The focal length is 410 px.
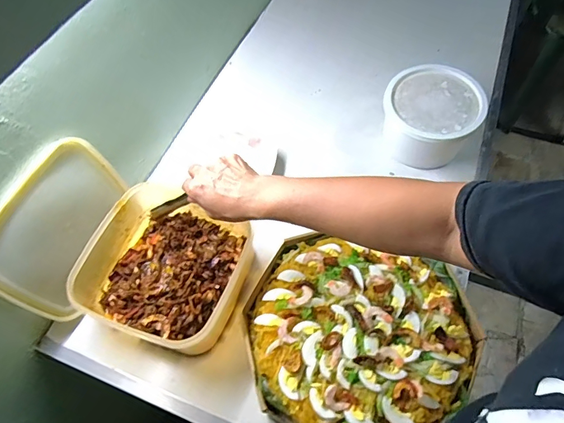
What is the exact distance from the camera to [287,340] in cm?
53.3

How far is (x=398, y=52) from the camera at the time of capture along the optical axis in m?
1.560

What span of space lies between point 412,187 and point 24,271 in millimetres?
468

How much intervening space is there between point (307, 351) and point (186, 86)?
0.574 meters

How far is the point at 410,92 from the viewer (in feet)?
2.268

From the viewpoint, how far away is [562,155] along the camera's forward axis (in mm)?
1528

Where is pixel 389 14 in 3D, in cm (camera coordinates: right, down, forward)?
(38.8, -71.3, 145.9)

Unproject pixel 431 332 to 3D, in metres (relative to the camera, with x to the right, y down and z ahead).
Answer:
(0.197, 0.160, 0.531)

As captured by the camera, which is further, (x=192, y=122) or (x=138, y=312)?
(x=192, y=122)

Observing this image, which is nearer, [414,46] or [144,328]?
[144,328]

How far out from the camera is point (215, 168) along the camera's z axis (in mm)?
489

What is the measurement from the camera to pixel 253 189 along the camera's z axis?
46.4cm

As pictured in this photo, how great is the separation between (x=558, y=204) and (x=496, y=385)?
1.156 meters

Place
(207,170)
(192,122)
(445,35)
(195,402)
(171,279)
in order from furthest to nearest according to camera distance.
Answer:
1. (445,35)
2. (192,122)
3. (171,279)
4. (195,402)
5. (207,170)

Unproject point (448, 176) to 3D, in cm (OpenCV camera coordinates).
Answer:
(29.8, -6.2, 72.0)

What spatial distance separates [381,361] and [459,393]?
0.106 metres

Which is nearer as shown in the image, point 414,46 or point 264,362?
point 264,362

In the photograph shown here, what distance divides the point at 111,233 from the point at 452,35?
1.440m

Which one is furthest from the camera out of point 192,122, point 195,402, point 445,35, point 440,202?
point 445,35

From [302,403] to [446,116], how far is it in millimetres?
492

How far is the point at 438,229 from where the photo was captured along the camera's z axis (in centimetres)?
36.3

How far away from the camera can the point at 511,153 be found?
157.0 centimetres

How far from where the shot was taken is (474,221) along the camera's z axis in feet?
1.068
